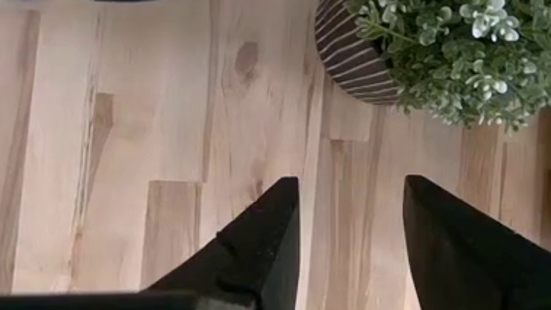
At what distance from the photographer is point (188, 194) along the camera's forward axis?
0.38m

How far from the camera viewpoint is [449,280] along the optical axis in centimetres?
7.8

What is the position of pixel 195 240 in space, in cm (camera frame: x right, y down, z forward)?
(-6.2, 6.6, 38.2)

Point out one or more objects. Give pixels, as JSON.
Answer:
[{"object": "striped pot", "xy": [351, 45]}]

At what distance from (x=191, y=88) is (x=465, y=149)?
24.8cm

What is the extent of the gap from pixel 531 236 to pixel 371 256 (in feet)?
0.53

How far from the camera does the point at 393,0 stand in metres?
0.21

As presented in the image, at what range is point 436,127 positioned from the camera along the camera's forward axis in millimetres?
412

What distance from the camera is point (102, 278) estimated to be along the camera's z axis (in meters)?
0.37

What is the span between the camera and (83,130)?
364 millimetres

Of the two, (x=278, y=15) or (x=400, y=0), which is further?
(x=278, y=15)

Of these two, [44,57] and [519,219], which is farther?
[519,219]

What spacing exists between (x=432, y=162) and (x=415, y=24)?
0.21 meters

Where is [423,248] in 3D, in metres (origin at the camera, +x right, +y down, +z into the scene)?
(0.029, 0.018, 0.090)

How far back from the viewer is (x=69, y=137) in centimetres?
36.2

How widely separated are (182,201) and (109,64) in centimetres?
11.9

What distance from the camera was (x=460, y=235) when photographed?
7.5 centimetres

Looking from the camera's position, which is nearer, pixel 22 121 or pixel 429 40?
pixel 429 40
